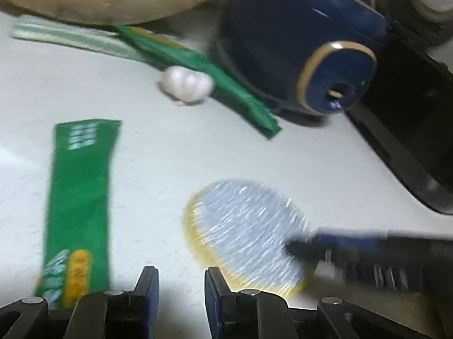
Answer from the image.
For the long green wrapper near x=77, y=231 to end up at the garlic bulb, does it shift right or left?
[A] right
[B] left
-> [A]
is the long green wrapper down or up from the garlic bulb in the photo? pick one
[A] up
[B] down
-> [B]
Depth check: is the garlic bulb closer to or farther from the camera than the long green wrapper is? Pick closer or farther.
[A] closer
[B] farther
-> [B]
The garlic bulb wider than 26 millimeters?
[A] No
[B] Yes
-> [B]
